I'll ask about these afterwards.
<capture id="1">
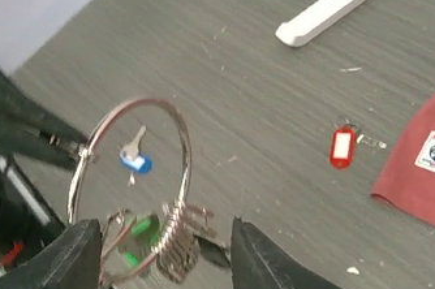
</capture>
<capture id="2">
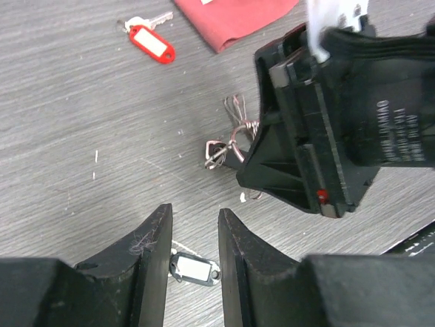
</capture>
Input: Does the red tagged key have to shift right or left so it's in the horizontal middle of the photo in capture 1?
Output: left
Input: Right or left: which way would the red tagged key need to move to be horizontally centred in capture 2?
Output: right
